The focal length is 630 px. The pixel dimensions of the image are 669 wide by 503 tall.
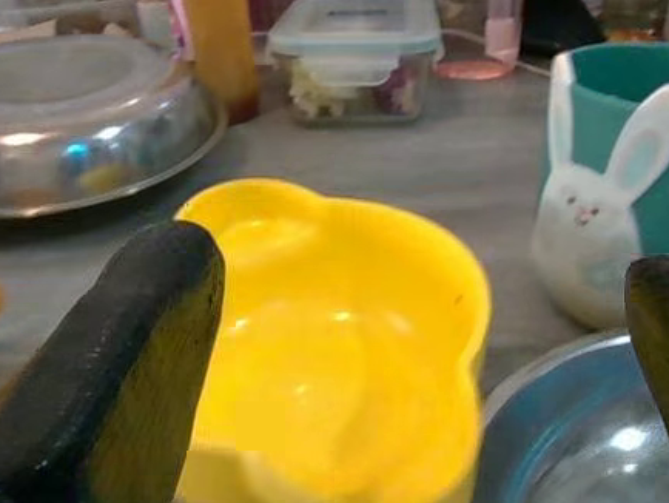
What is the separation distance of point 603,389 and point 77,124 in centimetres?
26.0

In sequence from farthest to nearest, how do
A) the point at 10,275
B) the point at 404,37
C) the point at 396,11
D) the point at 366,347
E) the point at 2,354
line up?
1. the point at 396,11
2. the point at 404,37
3. the point at 10,275
4. the point at 2,354
5. the point at 366,347

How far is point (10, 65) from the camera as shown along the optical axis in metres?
0.352

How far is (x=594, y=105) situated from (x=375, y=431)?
0.119 meters

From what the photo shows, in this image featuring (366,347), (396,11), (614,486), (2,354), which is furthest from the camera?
(396,11)

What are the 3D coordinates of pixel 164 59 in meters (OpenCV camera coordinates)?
(-0.098, -0.111, 0.363)

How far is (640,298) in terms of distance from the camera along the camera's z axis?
93 millimetres

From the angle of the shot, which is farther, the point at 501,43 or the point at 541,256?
the point at 501,43

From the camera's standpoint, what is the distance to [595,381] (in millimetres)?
177

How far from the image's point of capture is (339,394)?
0.657 ft

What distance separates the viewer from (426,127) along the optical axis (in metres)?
0.406

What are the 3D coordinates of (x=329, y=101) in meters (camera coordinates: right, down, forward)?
(-0.003, -0.096, 0.396)

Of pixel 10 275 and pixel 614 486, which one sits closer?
pixel 614 486

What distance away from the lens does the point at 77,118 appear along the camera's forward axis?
309 millimetres

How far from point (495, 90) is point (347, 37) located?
0.451 ft

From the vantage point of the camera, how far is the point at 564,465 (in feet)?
0.546

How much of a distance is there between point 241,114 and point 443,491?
0.346m

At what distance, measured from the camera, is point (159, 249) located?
0.288 ft

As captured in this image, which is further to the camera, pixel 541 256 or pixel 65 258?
pixel 65 258

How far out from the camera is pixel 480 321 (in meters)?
0.157

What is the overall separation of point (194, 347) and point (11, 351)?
18.4 cm

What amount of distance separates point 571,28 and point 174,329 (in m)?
0.521

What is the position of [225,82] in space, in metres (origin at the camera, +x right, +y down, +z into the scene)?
(-0.071, -0.111, 0.410)
